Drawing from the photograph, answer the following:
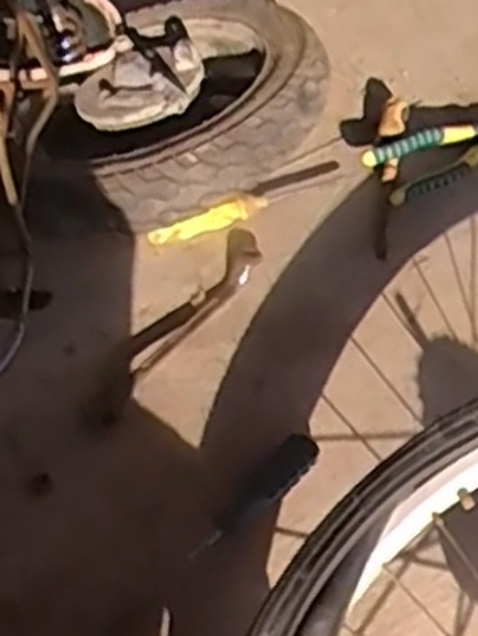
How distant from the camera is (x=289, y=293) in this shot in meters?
0.888

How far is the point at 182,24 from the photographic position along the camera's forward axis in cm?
105.6

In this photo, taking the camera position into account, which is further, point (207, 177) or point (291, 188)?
point (291, 188)

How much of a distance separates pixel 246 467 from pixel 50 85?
1.496 ft

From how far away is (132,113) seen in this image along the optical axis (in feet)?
2.990

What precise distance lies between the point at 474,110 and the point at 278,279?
31.8cm

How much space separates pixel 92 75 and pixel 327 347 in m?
0.391

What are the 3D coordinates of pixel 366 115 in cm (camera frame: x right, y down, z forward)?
(13.9, -22.1, 103.2)

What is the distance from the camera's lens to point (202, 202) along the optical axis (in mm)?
845

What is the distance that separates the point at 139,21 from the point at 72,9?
0.073m

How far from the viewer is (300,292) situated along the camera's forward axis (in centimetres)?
88.5

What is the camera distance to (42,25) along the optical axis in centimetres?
94.5

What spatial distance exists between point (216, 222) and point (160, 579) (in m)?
0.371

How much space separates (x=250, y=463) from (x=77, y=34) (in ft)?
1.676

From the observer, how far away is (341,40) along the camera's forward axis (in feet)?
3.726

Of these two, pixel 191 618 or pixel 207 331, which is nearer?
pixel 191 618

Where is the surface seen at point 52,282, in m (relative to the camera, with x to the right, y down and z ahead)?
(-0.172, -0.033, 0.890)

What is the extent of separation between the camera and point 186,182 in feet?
2.735

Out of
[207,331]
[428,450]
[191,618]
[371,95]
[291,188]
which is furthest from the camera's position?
[371,95]

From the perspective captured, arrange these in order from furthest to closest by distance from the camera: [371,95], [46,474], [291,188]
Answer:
[371,95]
[291,188]
[46,474]

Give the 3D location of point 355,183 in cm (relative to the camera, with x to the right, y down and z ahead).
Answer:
(11.9, -13.8, 97.3)

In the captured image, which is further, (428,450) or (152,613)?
(152,613)

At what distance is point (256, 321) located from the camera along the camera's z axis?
2.856ft
